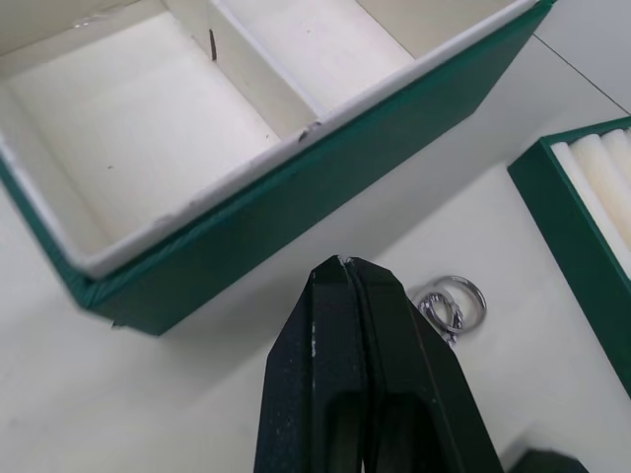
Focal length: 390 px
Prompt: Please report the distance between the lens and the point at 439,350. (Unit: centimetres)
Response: About 6.7 cm.

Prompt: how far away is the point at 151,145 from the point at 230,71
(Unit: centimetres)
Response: About 4.6 cm.

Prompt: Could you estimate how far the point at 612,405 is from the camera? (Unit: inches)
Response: About 5.6 in.

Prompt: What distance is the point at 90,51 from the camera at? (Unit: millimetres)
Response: About 168 mm.

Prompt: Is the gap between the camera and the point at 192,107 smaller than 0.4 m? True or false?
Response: True.

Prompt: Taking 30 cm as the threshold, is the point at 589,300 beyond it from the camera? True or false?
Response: False.

